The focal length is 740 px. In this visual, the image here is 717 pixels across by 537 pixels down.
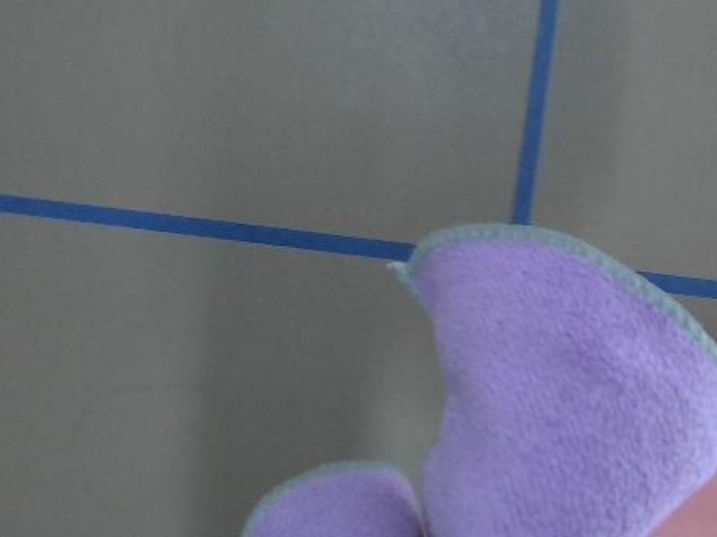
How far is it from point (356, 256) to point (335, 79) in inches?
3.96

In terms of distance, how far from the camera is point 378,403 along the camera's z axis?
1.338 feet

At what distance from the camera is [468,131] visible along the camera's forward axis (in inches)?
16.03

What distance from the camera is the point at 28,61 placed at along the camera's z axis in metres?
0.437

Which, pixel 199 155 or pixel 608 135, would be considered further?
pixel 199 155

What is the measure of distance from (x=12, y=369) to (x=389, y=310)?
21.3cm

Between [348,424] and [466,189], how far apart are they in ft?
0.477

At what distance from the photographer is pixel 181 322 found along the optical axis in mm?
420

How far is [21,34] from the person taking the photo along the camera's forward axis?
438 mm

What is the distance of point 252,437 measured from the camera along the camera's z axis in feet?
1.358

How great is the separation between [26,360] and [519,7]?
0.338 m

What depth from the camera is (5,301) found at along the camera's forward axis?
43.1cm

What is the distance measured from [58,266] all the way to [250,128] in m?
0.133

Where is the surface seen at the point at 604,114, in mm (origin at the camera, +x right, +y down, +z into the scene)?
(135, -85, 399)

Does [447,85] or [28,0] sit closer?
[447,85]

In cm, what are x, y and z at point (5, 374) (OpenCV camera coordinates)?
(-19.6, 5.9, 42.8)

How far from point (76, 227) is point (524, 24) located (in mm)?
276

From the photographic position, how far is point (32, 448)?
424 mm

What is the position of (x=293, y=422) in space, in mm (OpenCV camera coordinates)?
(-35, 85, 412)

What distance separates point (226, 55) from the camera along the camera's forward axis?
1.391 ft
